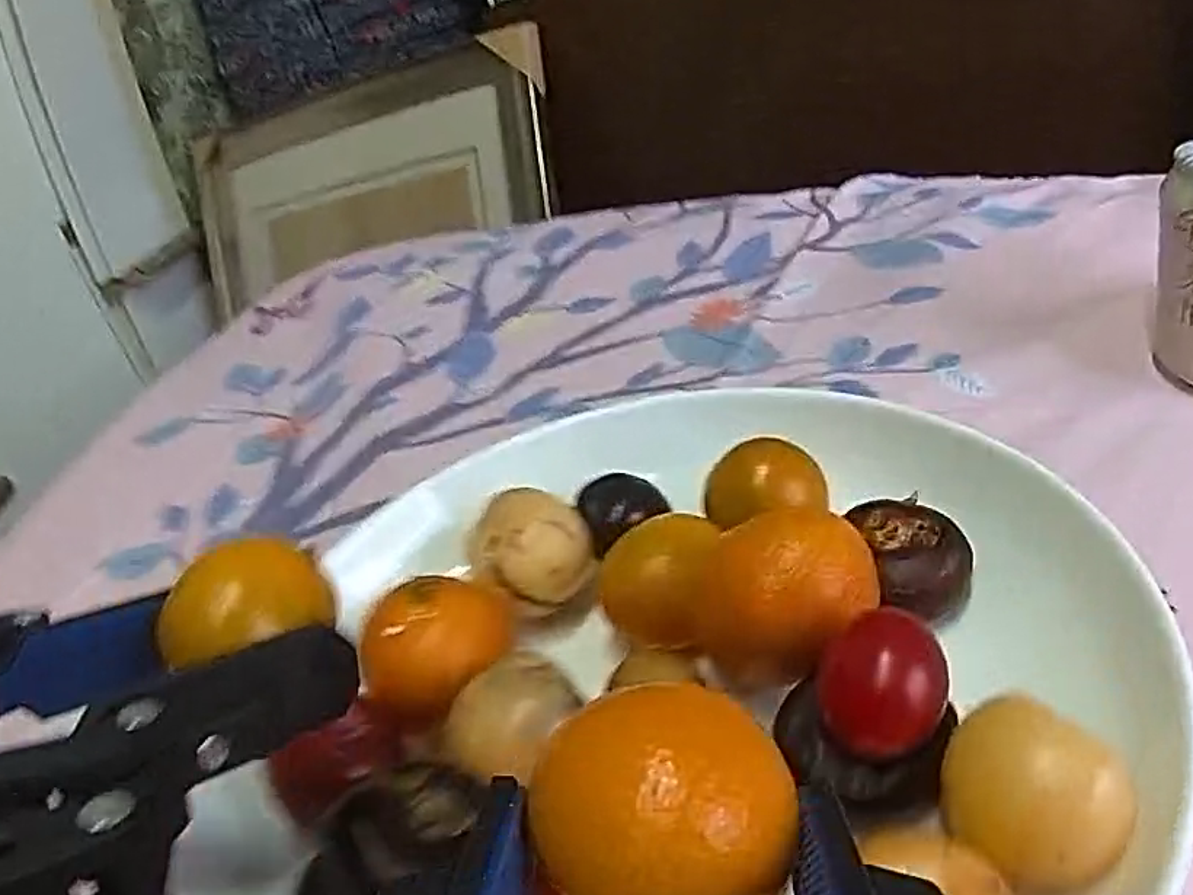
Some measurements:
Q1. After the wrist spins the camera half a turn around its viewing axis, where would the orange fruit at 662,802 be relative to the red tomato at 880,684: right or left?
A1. right

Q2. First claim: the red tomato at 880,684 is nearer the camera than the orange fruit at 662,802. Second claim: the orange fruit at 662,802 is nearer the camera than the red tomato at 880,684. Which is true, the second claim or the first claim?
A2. the second claim

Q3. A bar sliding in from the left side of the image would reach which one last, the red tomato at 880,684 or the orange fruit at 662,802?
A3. the red tomato

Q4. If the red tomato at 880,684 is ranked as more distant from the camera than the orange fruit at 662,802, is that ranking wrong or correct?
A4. correct

